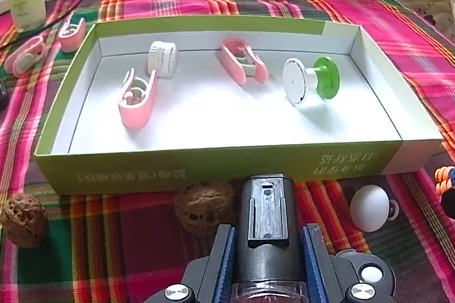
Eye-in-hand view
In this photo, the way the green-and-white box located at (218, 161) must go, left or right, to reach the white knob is right.
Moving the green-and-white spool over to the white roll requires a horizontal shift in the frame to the left.
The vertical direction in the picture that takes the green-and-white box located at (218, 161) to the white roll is up.
